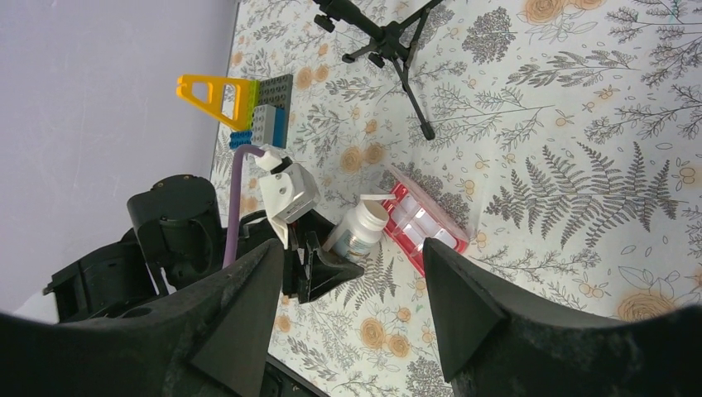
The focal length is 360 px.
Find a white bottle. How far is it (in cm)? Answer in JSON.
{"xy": [357, 233], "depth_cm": 40.1}
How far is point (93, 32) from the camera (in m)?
0.636
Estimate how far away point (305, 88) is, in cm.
58.9
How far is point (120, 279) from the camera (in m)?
0.311
